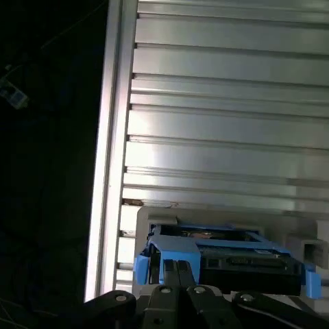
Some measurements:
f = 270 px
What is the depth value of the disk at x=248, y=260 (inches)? Looks like 7.1in.
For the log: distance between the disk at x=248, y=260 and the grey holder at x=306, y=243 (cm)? About 14.6cm, straight-line.
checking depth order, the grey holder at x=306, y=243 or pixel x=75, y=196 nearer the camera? the grey holder at x=306, y=243
